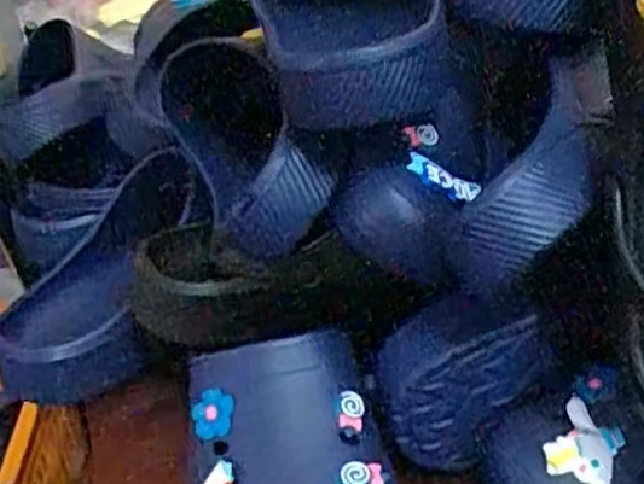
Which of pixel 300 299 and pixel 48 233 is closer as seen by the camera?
pixel 300 299

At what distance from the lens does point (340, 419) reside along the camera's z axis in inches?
17.06

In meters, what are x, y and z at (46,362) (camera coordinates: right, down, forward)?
(-0.174, 0.076, 0.554)

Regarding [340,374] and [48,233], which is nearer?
[340,374]

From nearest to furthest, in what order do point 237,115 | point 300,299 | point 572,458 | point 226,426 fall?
point 572,458 → point 226,426 → point 300,299 → point 237,115

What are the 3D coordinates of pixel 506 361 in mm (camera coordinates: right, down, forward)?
(102, 66, 451)

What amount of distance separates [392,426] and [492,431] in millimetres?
57

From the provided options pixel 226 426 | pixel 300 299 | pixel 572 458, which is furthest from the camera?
pixel 300 299

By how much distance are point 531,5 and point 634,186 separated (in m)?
0.138

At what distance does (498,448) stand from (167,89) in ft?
1.226

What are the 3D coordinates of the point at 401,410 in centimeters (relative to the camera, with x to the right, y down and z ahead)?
(4.4, 9.2, 45.4)

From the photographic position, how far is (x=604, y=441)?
0.410 metres

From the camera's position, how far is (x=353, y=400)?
442 millimetres

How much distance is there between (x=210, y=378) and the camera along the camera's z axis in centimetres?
46.2

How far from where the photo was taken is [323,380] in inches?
17.54

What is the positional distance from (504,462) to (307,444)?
4.39 inches

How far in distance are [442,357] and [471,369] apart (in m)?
0.018

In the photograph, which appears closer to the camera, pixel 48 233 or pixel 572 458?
pixel 572 458

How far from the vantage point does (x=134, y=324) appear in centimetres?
54.0

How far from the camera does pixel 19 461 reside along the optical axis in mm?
791

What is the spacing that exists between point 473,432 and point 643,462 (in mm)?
94

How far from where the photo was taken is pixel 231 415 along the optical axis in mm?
448

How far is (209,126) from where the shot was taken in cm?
69.7
